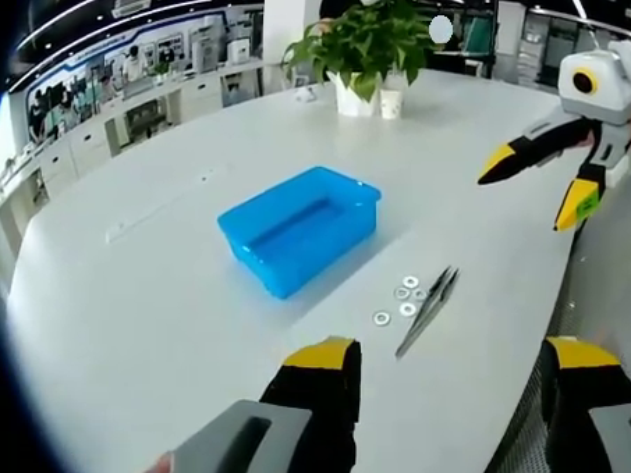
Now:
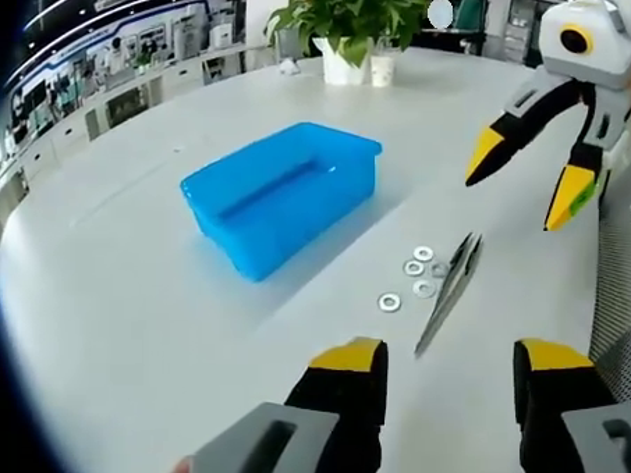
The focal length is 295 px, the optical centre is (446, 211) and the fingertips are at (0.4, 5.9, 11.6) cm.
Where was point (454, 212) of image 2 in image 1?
[442, 246]
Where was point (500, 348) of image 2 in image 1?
[471, 360]
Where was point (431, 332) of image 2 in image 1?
[409, 342]
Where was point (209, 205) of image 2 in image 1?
[241, 235]
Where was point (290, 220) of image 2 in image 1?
[308, 252]
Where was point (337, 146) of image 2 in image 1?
[345, 190]
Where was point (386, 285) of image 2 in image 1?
[380, 305]
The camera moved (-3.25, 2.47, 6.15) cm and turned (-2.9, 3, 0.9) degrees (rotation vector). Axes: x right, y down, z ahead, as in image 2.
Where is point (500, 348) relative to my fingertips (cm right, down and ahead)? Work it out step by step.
Same point in image 1: (471, 360)
Lens distortion: too large to triangulate
Depth: about 17.2 cm
Right of the camera: about 3.5 cm
Down from the camera: about 8.8 cm
From the fingertips = (right, down, depth) - fingertips = (3.5, 8.8, 17.2) - (0.4, 5.9, 11.6) = (3.1, 2.9, 5.6) cm
Between the fingers? no
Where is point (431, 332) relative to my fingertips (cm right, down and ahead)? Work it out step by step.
Same point in image 1: (409, 342)
Lens distortion: too large to triangulate
Depth: about 17.6 cm
Right of the camera: about -1.0 cm
Down from the camera: about 7.7 cm
From the fingertips = (right, down, depth) - fingertips = (-1.0, 7.7, 17.6) - (0.4, 5.9, 11.6) = (-1.4, 1.8, 6.0) cm
Between the fingers? no
